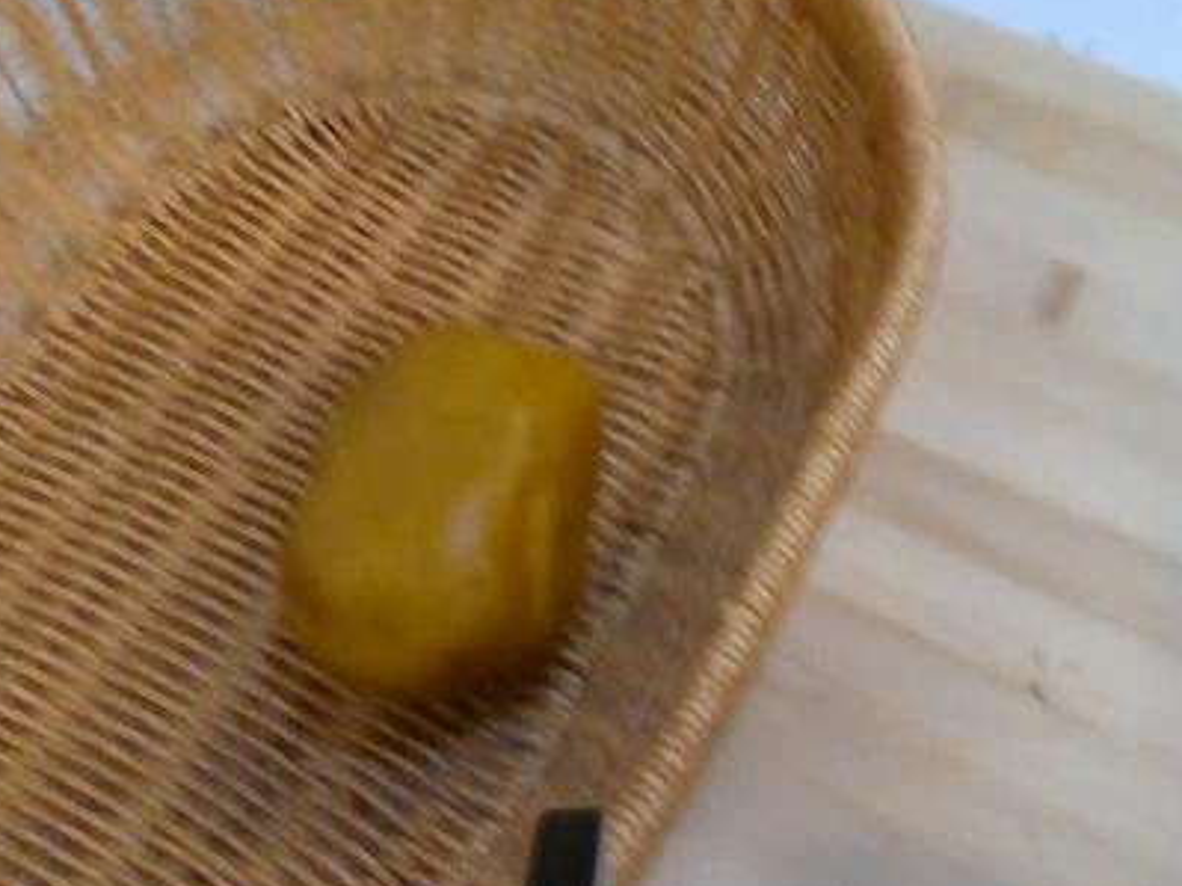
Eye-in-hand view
> Pulling the basket near (857, 401) to centre it in the picture: is the leading edge its right or left side?
left
> Is the part of the basket near (857, 401) lost if only the right half of the frame is kept?
no
